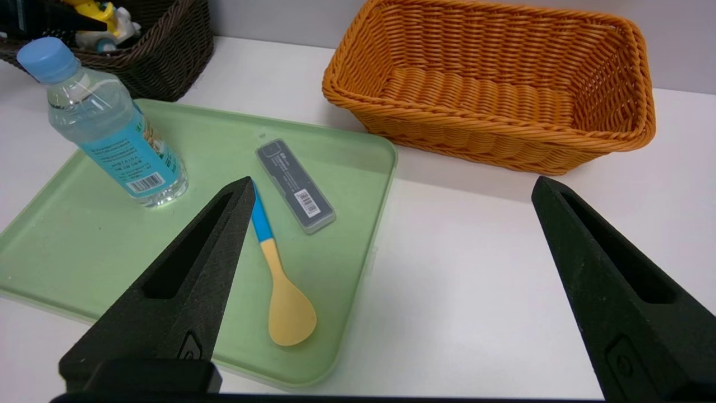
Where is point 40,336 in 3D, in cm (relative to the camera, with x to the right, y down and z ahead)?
(-29.1, 12.1, 32.6)

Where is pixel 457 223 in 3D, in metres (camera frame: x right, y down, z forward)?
(0.095, 0.019, 0.357)

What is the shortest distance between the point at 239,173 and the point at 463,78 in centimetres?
29.9

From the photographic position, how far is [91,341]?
6.2 centimetres

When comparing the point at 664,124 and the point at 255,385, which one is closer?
the point at 255,385

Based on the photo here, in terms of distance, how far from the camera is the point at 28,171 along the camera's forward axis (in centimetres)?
44.1

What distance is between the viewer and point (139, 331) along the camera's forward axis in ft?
0.21

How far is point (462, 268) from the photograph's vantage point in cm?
33.1

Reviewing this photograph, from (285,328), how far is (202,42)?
0.42 m

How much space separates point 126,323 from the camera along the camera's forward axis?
66 mm

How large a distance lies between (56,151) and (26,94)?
15.3 centimetres

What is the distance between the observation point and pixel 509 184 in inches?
14.90

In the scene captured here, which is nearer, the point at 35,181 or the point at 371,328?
the point at 371,328

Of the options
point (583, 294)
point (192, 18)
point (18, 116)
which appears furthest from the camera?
point (18, 116)

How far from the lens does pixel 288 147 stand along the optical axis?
425 mm

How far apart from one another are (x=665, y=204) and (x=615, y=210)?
0.05m

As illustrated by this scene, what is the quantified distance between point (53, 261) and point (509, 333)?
0.44 meters

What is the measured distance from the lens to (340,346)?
0.966ft

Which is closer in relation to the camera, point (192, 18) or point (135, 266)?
point (135, 266)

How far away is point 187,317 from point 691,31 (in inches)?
20.76

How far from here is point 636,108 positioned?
31.1cm

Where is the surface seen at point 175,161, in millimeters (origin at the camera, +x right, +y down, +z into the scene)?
(-198, -45, 387)

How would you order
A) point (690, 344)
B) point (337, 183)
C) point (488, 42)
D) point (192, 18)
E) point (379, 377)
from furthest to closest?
1. point (192, 18)
2. point (488, 42)
3. point (337, 183)
4. point (379, 377)
5. point (690, 344)
